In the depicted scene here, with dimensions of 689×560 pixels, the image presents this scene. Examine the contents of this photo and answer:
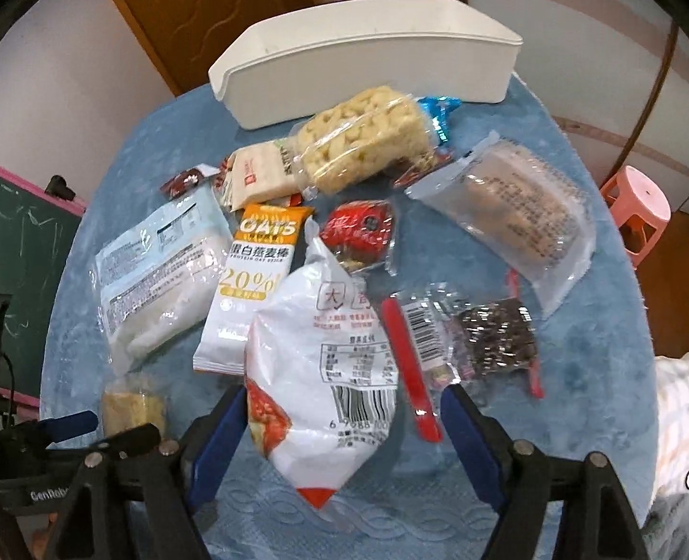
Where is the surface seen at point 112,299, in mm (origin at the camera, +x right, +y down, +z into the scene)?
(-176, 9, 169)

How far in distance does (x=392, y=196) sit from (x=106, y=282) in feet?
0.77

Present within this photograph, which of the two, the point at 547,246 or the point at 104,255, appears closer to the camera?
the point at 547,246

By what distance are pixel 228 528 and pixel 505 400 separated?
18.6 centimetres

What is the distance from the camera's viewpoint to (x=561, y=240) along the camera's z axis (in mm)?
132

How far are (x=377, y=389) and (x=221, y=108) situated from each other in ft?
1.33

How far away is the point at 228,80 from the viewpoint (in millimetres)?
207

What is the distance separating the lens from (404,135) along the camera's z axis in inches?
6.22

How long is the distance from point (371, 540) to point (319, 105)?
348 millimetres

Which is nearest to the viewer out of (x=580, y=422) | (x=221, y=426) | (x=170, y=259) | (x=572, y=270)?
(x=221, y=426)

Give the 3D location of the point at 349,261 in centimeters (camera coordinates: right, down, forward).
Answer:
(0.3, -1.1, 16.5)

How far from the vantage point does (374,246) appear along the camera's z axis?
0.16 meters

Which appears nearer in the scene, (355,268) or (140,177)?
(355,268)

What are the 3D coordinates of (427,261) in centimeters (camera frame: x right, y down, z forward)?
(5.0, -1.2, 17.3)

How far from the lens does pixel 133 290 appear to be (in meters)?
0.17

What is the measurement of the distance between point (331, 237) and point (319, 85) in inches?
6.73

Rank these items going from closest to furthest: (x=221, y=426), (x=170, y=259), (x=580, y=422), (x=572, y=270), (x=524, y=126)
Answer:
(x=221, y=426) < (x=580, y=422) < (x=572, y=270) < (x=170, y=259) < (x=524, y=126)

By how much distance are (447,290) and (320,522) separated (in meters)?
0.15

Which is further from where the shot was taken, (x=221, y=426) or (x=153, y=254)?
(x=153, y=254)

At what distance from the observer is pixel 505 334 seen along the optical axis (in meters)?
0.14

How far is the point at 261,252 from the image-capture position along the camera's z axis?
16.7 centimetres

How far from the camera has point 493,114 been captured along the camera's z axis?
0.23 meters

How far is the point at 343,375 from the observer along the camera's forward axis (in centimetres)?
9.8
